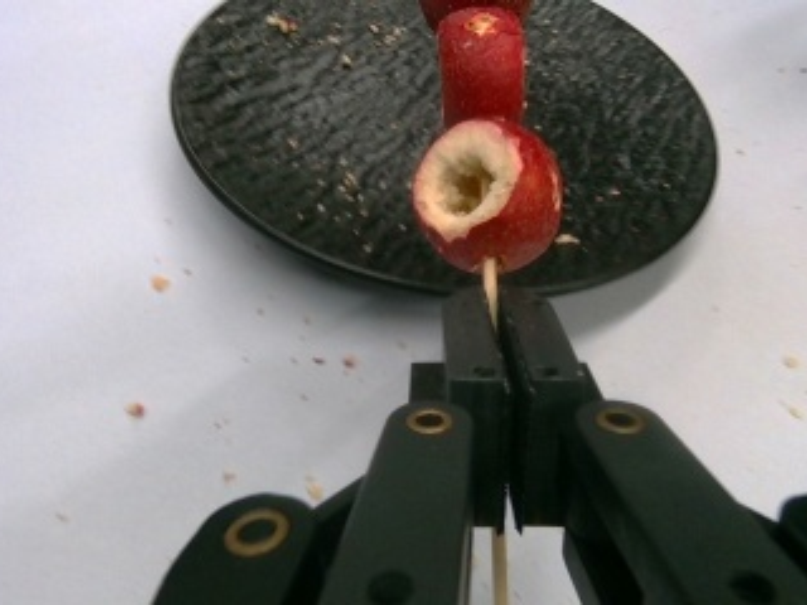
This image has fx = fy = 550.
Please tell me whether the fruit at (485, 177) or the round black slate plate at (308, 104) is farther from the camera.
The round black slate plate
Planning a pinch grasp on the fruit at (485, 177): how wide is it? Use cm. A rough figure will do.
Approximately 3 cm
